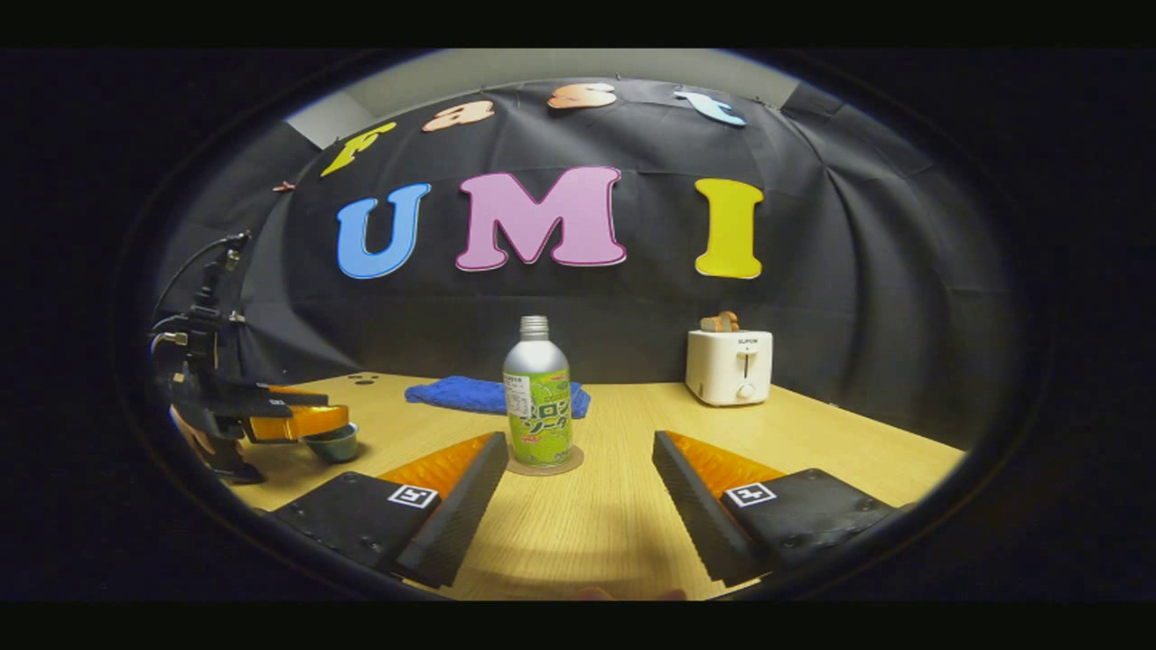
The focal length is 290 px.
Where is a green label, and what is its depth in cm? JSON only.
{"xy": [536, 391], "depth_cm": 27.2}
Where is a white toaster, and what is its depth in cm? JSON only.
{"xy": [728, 355], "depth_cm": 43.3}
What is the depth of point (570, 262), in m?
0.585
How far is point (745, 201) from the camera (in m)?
0.526
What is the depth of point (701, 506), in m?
0.076
